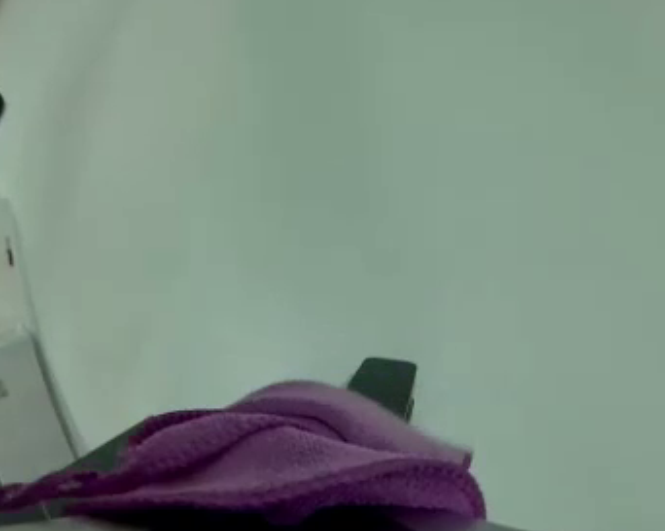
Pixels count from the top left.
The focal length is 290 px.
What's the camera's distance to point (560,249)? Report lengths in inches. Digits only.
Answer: 7.7
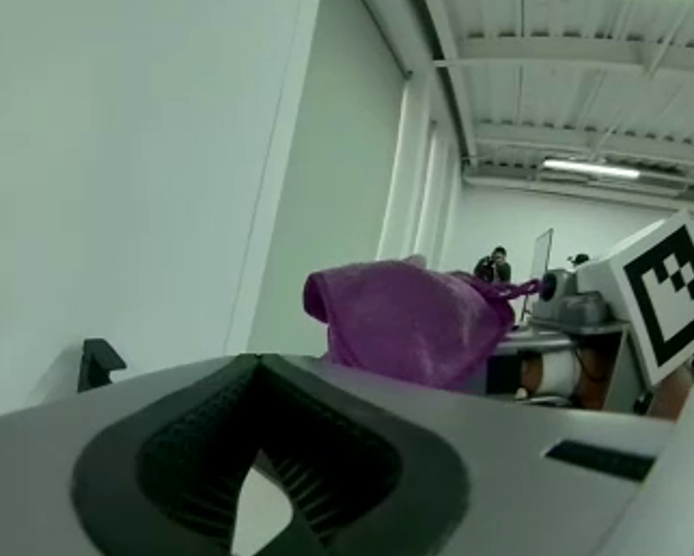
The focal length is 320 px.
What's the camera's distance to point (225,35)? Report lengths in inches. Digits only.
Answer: 22.1
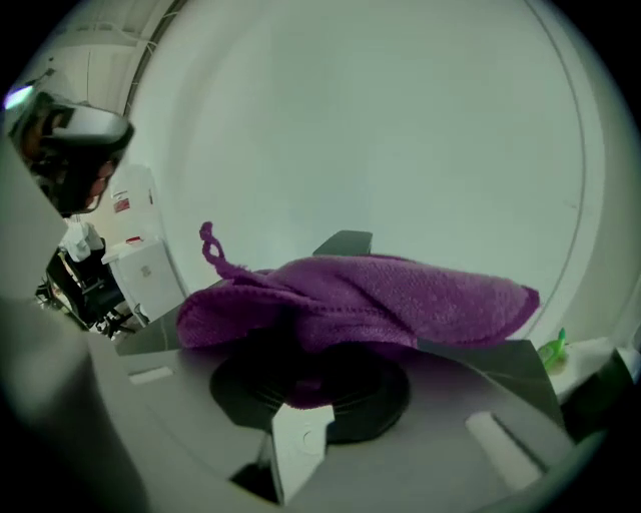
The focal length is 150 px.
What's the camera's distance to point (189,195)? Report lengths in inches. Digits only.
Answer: 14.0
